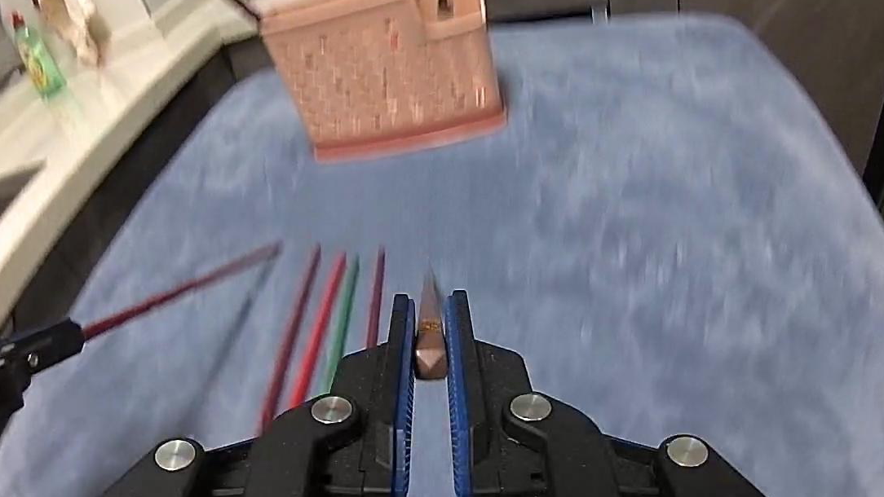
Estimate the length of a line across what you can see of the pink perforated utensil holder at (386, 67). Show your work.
Physical size ≈ 17.7 cm
Edge pixels: (281, 76), (486, 36)
Size in the image = √((486 - 281)² + (76 - 36)²) = 209 px
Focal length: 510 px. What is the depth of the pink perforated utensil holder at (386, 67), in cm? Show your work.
Depth = focal length × physical size / size in the image = 510 × 17.7 / 209 = 43.2 cm
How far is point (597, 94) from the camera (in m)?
0.448
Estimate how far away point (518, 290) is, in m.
0.309
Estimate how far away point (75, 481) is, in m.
0.252
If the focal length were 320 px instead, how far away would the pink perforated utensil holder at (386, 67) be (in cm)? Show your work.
Depth = focal length × physical size / size in the image = 320 × 17.7 / 209 = 27.1 cm
